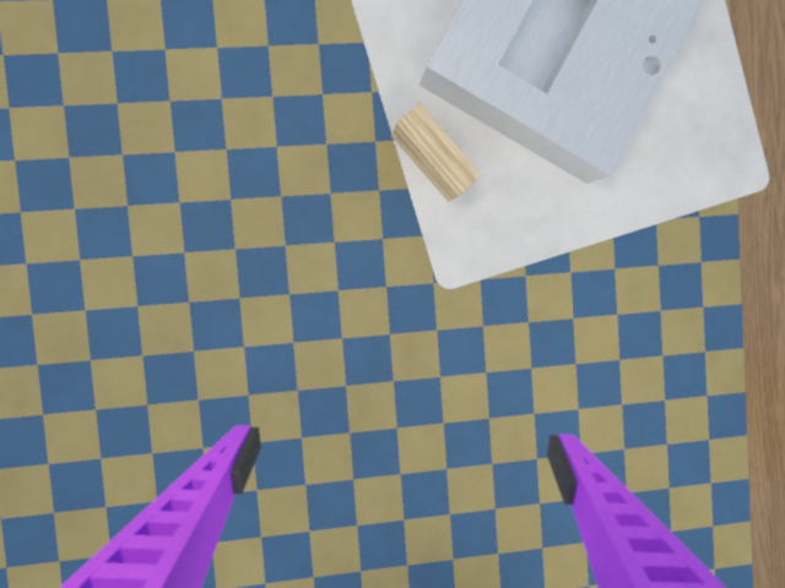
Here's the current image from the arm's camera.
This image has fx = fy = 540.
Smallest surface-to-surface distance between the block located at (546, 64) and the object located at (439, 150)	3 cm
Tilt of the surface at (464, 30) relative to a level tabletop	0°
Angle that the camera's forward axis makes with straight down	6°
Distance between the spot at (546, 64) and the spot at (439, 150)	14 cm
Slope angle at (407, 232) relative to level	0°
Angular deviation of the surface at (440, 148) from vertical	90°
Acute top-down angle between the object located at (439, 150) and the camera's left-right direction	48°
